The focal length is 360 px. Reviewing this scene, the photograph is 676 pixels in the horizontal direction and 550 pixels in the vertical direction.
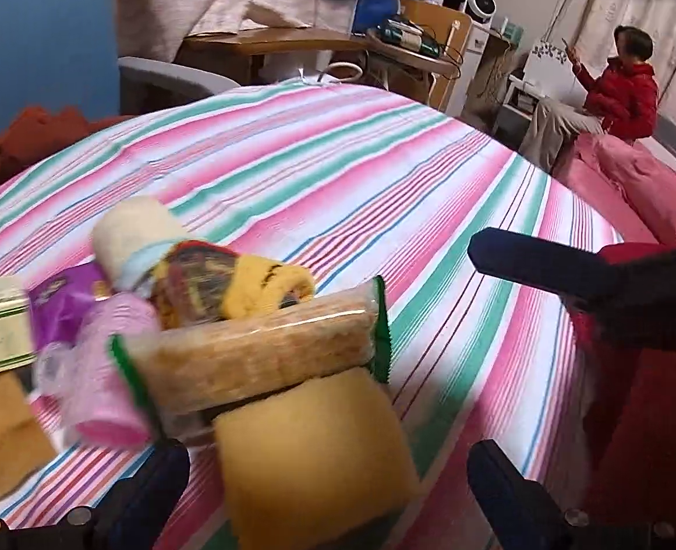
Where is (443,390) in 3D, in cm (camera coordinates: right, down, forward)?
(5.6, 5.9, 17.5)

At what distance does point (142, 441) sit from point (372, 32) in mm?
1799

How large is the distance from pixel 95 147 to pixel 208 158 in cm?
12.8

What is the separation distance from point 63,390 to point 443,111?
222.5 centimetres

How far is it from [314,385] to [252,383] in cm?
2.3

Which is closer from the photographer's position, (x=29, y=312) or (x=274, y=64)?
(x=29, y=312)

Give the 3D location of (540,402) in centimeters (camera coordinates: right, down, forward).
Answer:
(12.0, 7.0, 17.7)

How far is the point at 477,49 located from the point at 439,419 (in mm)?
2282

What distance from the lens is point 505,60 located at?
2.07 m

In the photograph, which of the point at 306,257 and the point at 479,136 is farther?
the point at 479,136

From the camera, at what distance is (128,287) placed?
0.504ft

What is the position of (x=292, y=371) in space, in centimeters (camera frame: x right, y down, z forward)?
(-1.7, 3.5, 12.7)

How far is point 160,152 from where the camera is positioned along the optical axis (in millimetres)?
299

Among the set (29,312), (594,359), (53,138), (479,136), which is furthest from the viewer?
(479,136)

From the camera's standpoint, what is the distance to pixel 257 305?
146mm

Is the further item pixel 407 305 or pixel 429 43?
pixel 429 43

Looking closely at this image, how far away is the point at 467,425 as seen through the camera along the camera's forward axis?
0.16m

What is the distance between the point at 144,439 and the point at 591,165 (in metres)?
1.28

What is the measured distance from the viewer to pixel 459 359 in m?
0.19

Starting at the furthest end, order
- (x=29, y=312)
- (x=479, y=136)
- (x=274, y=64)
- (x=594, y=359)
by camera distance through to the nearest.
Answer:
(x=274, y=64)
(x=479, y=136)
(x=594, y=359)
(x=29, y=312)

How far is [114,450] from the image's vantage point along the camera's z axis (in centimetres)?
12.2

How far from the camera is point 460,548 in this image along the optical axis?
116mm

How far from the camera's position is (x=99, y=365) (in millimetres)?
119
